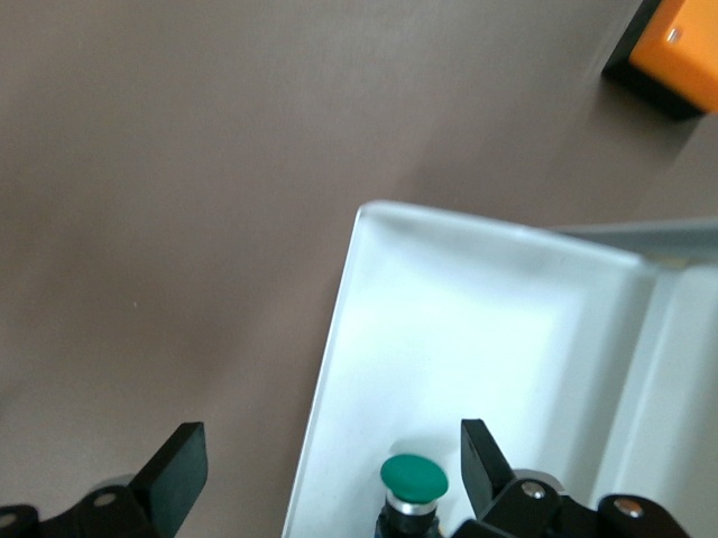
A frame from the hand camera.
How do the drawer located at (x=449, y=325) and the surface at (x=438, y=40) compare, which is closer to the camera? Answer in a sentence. The drawer located at (x=449, y=325) is nearer.
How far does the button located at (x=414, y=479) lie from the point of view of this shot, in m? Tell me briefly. 0.238 meters from the camera.
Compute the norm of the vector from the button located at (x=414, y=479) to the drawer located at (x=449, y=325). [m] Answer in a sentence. The distance is about 0.088 meters.
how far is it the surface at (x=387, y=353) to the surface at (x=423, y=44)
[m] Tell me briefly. 0.226 meters
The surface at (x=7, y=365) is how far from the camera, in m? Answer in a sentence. It's 0.319 meters away.
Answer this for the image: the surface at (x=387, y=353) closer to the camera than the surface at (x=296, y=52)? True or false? True.
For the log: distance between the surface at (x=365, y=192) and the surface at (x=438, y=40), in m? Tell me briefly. roughly 0.123 meters
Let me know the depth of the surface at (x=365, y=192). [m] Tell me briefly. About 0.327 meters.
